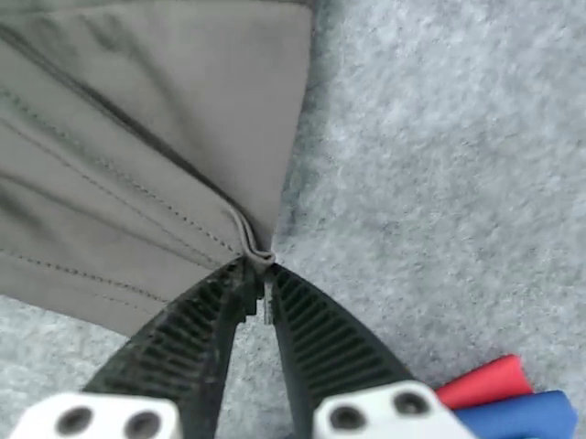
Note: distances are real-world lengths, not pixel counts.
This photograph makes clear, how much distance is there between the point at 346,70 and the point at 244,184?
5.0cm

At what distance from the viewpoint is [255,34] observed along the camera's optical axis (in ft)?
0.41

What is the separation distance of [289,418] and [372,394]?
11.4cm

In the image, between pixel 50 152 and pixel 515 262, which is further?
pixel 515 262

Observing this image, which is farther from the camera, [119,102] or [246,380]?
[246,380]

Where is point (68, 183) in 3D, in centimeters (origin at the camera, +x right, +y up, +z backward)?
(-7.1, 1.0, -13.5)

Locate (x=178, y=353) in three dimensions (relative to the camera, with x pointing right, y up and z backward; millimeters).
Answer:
(-24, -30, -91)

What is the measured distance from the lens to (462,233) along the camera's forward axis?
0.16 meters

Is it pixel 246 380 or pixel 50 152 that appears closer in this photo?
pixel 50 152

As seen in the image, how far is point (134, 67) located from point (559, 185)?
15.4 cm

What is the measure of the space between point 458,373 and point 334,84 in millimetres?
131

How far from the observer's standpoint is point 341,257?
0.16 m

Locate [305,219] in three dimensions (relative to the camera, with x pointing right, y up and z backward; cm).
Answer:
(0.6, -0.2, -15.0)

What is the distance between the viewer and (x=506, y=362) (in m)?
0.17

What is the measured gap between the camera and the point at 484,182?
0.15m

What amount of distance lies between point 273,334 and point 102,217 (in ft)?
0.25

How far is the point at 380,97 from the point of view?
13.8cm

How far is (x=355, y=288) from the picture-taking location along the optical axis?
0.527ft

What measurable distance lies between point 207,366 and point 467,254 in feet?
0.37

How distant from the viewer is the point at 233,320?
115mm

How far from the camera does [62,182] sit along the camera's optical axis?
13.5cm
